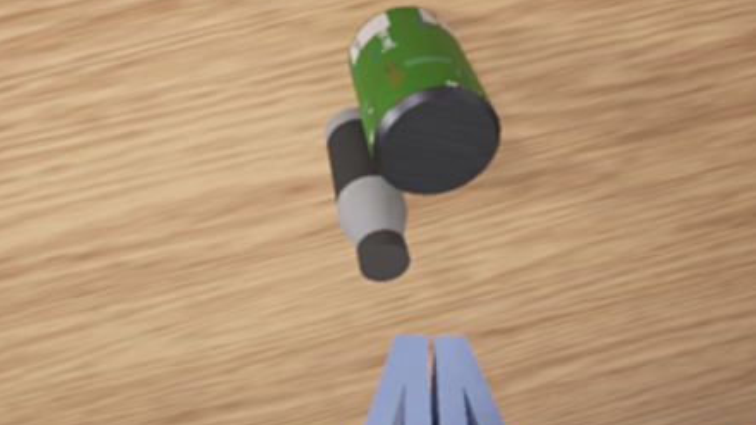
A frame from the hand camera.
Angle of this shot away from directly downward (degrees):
42
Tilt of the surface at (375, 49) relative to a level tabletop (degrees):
90
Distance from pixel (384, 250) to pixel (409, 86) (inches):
3.6
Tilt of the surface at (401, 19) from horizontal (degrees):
90
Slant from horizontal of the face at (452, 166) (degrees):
0
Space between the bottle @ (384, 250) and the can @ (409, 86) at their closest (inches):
0.4
